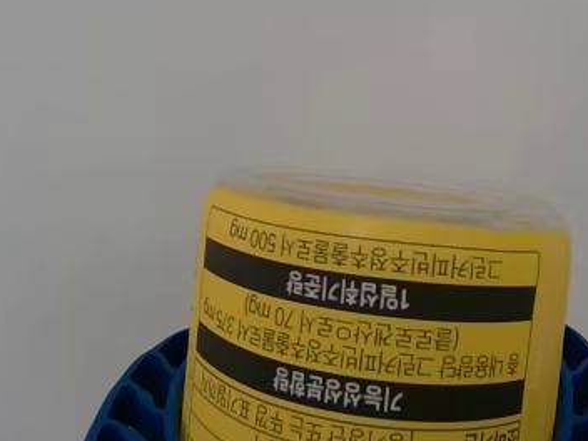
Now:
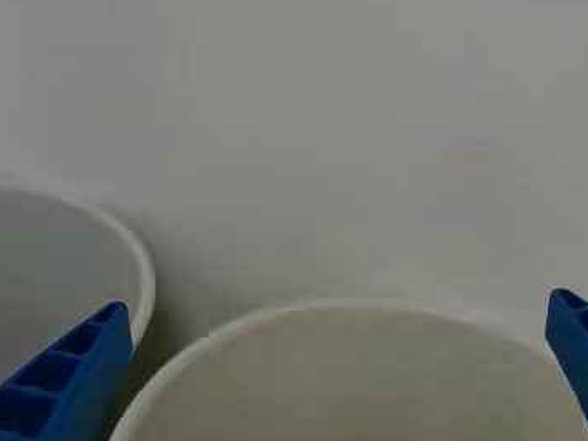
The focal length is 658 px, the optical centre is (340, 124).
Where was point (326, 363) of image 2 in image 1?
out of view
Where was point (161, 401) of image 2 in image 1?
out of view
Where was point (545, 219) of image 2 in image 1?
out of view
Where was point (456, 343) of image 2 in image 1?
out of view
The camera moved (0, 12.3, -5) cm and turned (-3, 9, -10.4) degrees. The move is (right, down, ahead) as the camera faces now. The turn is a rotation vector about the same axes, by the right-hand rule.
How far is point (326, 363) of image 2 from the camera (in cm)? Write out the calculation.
In image 1: out of view, so can't triangulate
Estimated depth ≈ 27.9 cm
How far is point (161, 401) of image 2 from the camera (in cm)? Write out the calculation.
In image 1: out of view, so can't triangulate
Estimated depth ≈ 23.6 cm
